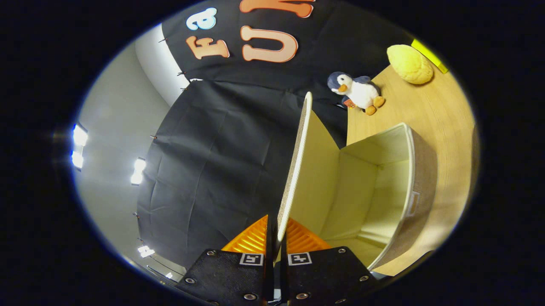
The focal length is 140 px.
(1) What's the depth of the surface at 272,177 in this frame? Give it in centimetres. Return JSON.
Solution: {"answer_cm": 81.7}
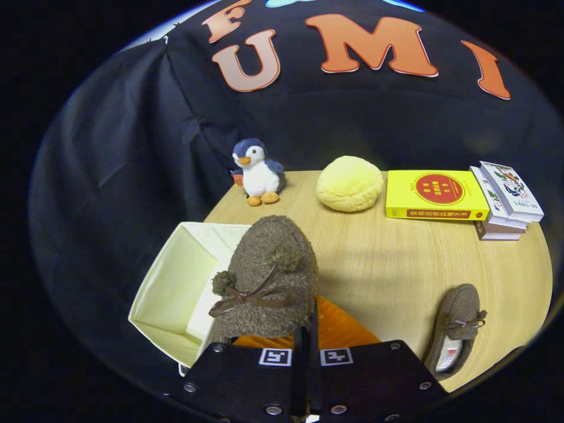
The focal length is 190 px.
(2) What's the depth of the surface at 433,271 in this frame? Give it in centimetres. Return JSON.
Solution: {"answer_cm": 27.2}
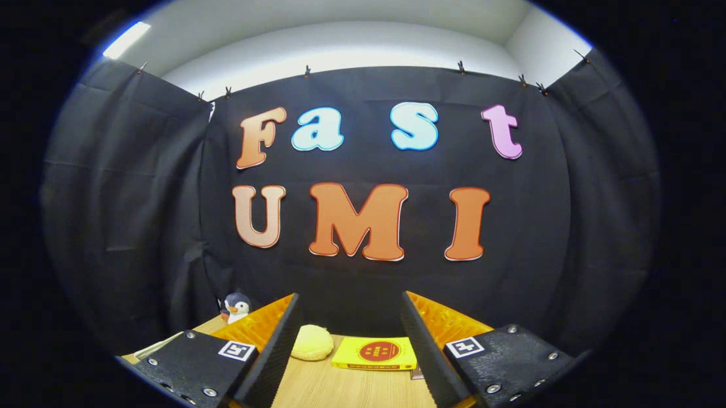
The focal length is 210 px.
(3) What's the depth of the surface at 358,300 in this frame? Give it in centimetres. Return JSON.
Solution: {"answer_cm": 74.9}
